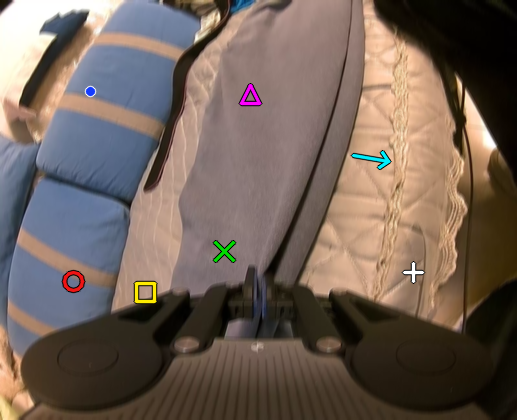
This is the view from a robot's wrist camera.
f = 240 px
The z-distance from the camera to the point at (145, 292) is 37 cm.
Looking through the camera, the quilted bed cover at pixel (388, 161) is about 15 cm away.
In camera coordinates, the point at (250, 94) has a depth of 22 cm.
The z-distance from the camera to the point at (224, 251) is 19 cm.
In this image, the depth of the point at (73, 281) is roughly 44 cm.
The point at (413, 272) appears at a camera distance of 14 cm.
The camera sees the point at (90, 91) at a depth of 43 cm.
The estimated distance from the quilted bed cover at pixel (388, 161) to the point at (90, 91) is 65 cm.
